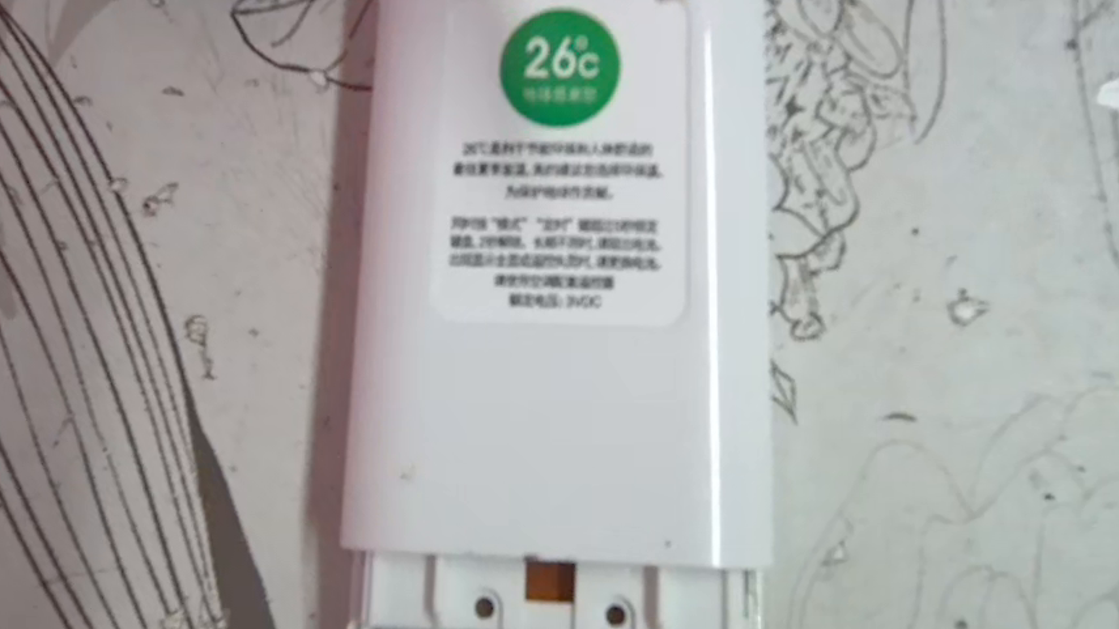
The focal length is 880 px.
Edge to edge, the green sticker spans 0.6 inches.
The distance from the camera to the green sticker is 4.5 inches.
